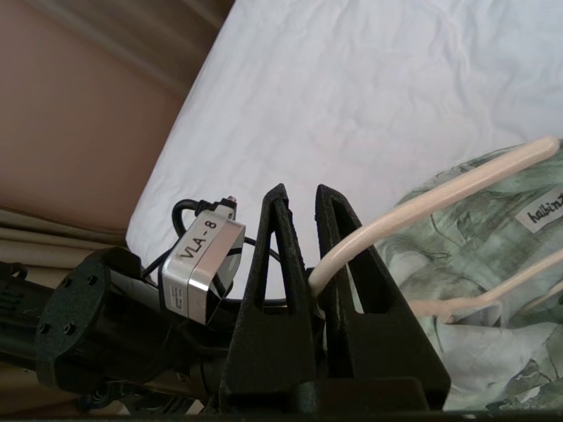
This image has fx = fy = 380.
point (53,80) vs point (69,373) nearer ... point (69,373)
point (33,231) vs point (226,102) nearer ... point (226,102)
point (6,36) vs point (500,78) nearer ... point (500,78)
